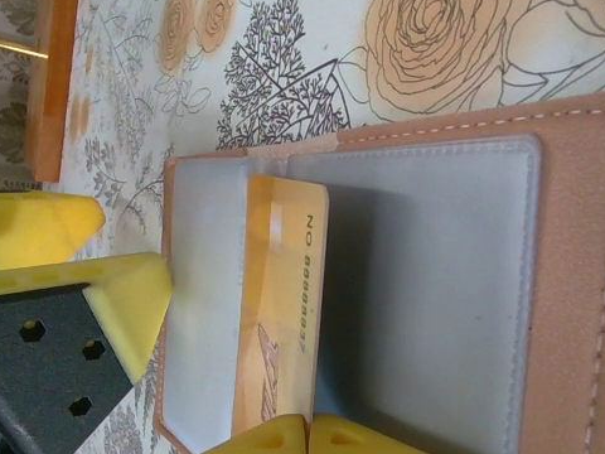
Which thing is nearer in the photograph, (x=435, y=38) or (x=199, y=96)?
(x=435, y=38)

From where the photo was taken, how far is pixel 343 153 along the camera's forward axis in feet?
0.357

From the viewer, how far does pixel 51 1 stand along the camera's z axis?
1.335 ft

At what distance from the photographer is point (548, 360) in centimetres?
6.8

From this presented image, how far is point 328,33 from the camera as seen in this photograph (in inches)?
4.82

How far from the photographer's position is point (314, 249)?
9.2 cm

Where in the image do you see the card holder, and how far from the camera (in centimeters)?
(575,331), 6.5 centimeters

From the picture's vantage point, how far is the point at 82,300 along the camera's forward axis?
133 mm

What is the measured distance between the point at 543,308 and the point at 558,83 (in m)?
0.033

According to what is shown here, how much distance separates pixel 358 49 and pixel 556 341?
0.075 m

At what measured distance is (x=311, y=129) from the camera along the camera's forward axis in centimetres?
12.5

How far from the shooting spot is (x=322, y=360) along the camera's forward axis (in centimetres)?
10.8

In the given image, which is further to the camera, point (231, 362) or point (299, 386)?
point (231, 362)

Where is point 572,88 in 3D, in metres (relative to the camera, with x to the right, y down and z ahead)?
(0.039, -0.020, 0.072)

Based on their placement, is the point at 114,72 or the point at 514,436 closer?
the point at 514,436

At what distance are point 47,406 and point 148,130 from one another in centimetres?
13.8

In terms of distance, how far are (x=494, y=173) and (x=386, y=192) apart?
0.024m

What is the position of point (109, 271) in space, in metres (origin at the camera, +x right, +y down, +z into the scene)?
(-0.058, 0.014, 0.147)
